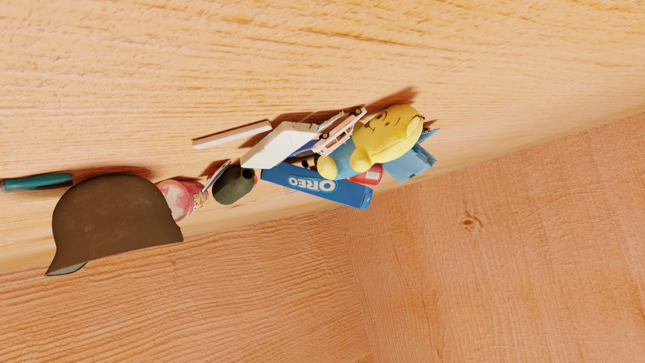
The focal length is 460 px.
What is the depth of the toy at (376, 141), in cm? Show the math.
Endpoints: (321, 176), (421, 115)
Actual size ≈ 21.5 cm
Size in the image = sqrt((421 - 321)^2 + (176 - 115)^2) = 117 px
Depth = focal length * actual size / size in the image = 460 * 21.5 / 117 = 84.5 cm
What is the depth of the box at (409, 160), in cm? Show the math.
Endpoints: (385, 171), (439, 128)
Actual size ≈ 17.8 cm
Size in the image = sqrt((439 - 385)^2 + (171 - 128)^2) = 69 px
Depth = focal length * actual size / size in the image = 460 * 17.8 / 69 = 118.7 cm
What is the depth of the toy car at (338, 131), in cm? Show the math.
Endpoints: (313, 153), (366, 110)
Actual size ≈ 11.8 cm
Size in the image = sqrt((366 - 313)^2 + (153 - 110)^2) = 68 px
Depth = focal length * actual size / size in the image = 460 * 11.8 / 68 = 79.8 cm
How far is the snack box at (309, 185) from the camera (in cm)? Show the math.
Endpoints: (262, 169), (370, 202)
Actual size ≈ 26.6 cm
Size in the image = sqrt((370 - 262)^2 + (202 - 169)^2) = 113 px
Depth = focal length * actual size / size in the image = 460 * 26.6 / 113 = 108.3 cm
